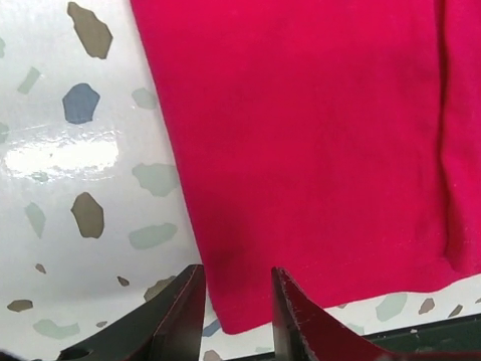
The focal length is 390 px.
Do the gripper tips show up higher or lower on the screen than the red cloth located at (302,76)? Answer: Lower
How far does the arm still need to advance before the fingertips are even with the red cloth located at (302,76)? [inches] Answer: 2.4
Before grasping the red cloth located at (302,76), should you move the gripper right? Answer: Yes
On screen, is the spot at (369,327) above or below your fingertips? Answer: Below
